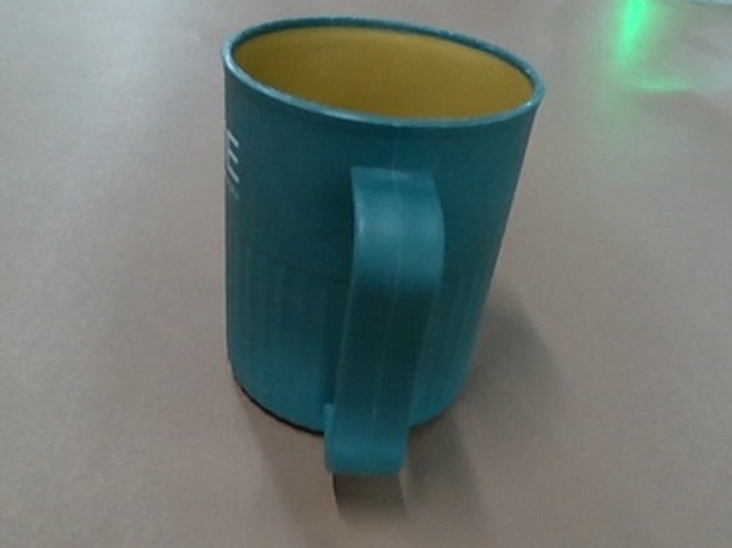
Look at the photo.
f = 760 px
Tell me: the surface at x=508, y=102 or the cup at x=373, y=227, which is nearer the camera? cup at x=373, y=227
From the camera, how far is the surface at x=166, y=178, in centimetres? 32.7
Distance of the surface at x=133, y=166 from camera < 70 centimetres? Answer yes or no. Yes
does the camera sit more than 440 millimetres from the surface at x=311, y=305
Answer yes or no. No
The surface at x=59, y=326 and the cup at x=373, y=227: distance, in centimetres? 13.0
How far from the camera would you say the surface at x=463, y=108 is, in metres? 0.221
